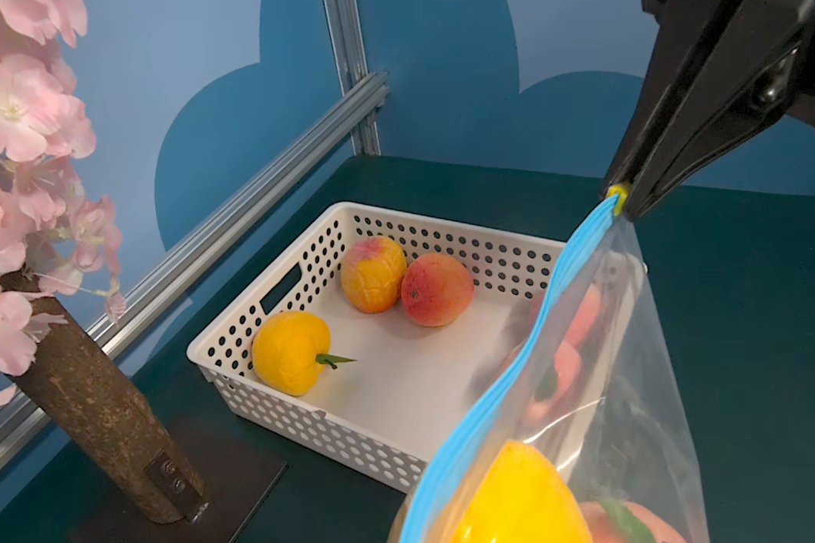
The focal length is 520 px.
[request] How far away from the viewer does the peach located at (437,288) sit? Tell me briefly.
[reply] Maybe 50.1 cm.
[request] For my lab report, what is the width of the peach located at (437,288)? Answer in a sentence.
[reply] It measures about 7.0 cm.
